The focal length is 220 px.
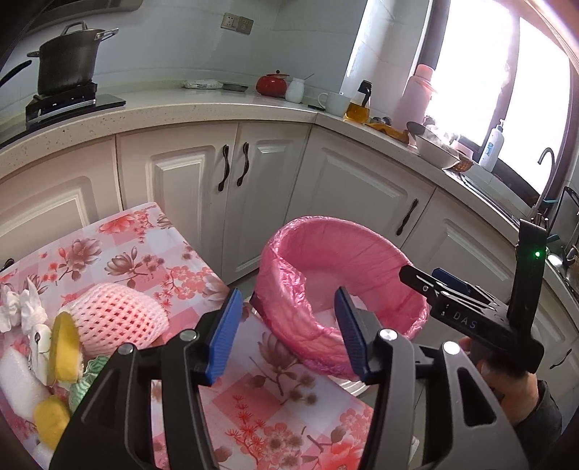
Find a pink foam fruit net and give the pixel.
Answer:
[119, 315]

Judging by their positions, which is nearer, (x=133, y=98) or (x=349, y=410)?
(x=349, y=410)

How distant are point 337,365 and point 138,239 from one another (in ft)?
1.174

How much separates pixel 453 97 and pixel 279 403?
1.377 m

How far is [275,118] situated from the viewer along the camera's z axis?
1.730 feet

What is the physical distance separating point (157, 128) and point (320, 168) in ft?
1.771

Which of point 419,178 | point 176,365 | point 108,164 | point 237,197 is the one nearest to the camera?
point 176,365

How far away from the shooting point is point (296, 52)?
796mm

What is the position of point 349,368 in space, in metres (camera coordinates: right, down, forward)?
(0.074, 0.160, 0.232)

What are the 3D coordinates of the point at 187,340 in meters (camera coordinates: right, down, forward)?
(-0.039, 0.039, 0.074)

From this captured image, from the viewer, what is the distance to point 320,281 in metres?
0.424

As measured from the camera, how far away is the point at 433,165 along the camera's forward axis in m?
0.486

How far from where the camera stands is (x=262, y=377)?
0.712 ft

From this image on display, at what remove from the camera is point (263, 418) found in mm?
179

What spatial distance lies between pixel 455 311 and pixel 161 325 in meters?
0.284

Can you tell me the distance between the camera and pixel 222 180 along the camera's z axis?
563 mm

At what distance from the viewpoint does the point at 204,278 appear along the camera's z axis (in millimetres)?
303

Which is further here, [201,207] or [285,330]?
[201,207]
